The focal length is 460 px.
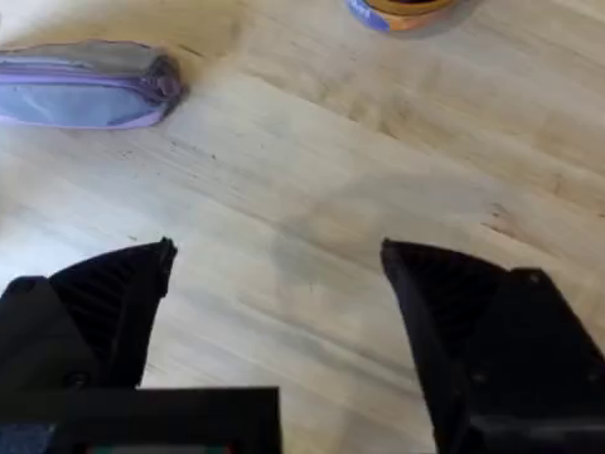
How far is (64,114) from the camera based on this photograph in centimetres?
41.3

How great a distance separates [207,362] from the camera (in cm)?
50.5

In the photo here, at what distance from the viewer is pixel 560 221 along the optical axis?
48.5 centimetres

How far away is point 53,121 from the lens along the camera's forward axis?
43.0cm

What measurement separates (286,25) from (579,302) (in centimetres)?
41.5

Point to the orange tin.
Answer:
(407, 10)

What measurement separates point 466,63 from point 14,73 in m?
0.434

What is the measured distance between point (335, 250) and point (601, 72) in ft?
1.043

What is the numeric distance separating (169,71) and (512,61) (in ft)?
1.136

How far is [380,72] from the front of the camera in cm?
48.1

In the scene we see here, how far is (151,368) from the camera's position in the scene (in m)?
0.508

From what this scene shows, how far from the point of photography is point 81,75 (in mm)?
396

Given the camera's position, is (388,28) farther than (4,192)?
No

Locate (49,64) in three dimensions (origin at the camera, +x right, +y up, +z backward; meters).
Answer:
(-0.227, 0.146, -0.399)

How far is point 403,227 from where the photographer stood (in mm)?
489

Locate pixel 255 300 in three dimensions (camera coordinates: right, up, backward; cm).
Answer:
(-5.2, -8.0, -49.9)

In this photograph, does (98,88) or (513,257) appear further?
(513,257)
